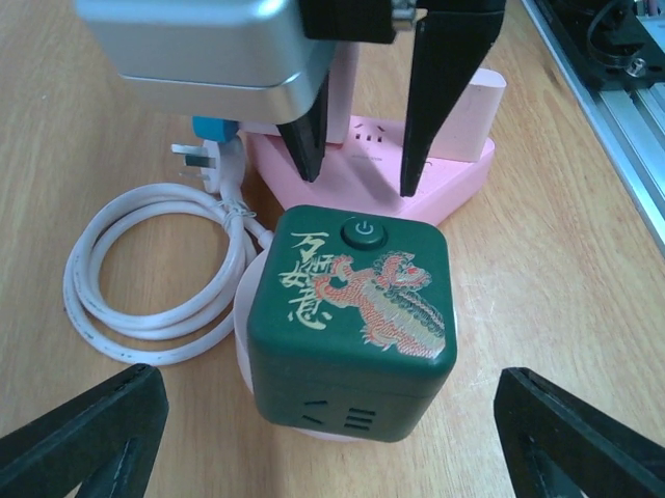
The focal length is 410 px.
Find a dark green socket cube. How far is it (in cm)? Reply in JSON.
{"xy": [351, 322], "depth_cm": 10.8}
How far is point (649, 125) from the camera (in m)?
0.300
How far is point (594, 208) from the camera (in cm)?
26.3
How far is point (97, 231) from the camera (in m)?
0.230
